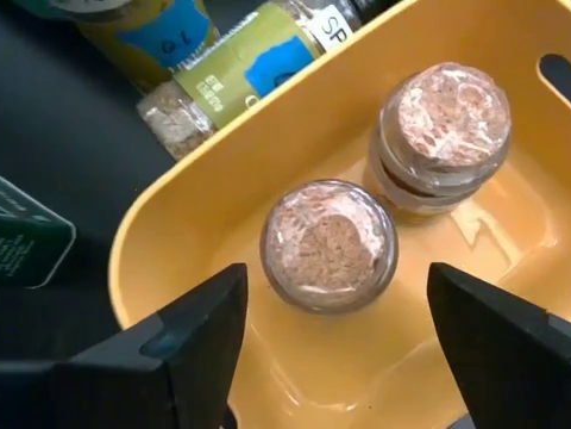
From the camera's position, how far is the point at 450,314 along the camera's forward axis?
8.8 cm

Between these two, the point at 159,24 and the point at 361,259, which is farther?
the point at 159,24

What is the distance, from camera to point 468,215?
15.3 centimetres

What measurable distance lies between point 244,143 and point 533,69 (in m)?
0.10

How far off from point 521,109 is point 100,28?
0.15 meters

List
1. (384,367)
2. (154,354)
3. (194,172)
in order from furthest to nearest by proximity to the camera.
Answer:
(384,367)
(194,172)
(154,354)

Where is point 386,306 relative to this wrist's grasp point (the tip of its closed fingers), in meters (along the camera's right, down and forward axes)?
(0.023, 0.019, 0.044)

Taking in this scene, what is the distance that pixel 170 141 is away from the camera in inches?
5.40

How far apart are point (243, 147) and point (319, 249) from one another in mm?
45

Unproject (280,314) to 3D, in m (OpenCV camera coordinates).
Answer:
(-0.002, 0.041, 0.159)

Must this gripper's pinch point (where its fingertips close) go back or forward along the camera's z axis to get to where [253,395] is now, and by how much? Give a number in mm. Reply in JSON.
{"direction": "forward", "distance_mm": 25}

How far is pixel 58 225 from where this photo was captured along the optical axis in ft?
0.56

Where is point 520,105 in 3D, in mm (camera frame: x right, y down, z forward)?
(86, -40, 137)

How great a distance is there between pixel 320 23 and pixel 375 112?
3.8 centimetres

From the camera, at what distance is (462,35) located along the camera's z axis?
0.13 meters

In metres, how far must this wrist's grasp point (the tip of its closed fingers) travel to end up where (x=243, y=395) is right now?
0.06

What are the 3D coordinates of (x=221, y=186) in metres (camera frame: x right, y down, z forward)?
(-0.021, -0.009, 0.133)

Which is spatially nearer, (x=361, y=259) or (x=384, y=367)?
(x=361, y=259)

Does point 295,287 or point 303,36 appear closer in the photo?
point 295,287

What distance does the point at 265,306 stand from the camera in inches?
6.31

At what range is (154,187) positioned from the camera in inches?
4.51

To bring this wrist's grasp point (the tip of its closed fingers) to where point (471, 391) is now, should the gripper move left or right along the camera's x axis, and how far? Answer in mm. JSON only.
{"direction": "right", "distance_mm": 23}

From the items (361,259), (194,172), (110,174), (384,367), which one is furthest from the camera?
(110,174)

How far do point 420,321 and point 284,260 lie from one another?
77 mm

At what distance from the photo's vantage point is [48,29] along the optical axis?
211 mm

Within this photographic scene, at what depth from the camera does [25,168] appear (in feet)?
0.65
